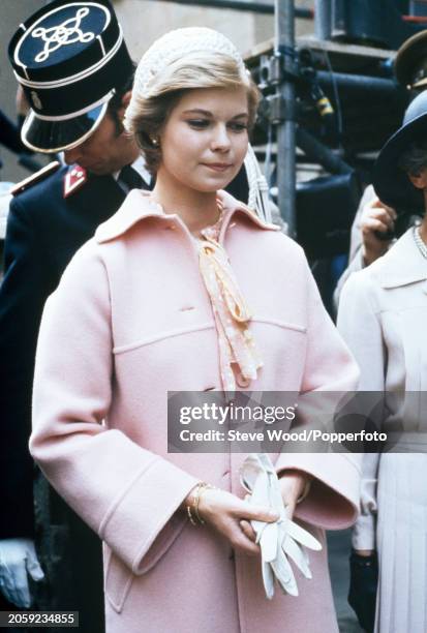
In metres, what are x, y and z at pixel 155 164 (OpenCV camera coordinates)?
(-0.12, -0.31, 1.87)

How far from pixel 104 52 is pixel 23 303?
0.71 meters

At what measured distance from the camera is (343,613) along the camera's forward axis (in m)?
4.12

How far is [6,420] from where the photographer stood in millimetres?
2379

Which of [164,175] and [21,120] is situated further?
[21,120]

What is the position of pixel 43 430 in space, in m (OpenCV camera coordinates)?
(-0.30, 0.20, 1.61)

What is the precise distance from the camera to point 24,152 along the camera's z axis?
3.51 meters

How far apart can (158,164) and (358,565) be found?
1069 millimetres

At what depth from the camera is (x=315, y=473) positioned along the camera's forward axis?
1.69m

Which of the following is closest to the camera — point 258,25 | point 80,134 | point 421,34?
point 80,134

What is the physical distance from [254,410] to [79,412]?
0.34m

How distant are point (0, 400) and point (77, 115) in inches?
30.5

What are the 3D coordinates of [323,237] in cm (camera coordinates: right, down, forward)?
(57, -41, 468)

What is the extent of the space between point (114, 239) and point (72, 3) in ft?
3.87

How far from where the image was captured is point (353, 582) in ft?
7.22

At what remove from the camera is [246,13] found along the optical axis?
905cm

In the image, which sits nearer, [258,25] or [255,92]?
[255,92]

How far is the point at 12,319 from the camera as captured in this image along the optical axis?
2.35m

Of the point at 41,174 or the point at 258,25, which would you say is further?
the point at 258,25

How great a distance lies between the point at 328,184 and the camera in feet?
15.3

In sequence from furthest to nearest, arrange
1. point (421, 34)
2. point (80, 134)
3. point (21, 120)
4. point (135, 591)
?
point (421, 34) → point (21, 120) → point (80, 134) → point (135, 591)

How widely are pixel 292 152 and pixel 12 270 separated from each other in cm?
249

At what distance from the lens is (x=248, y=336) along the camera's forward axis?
1.71 m
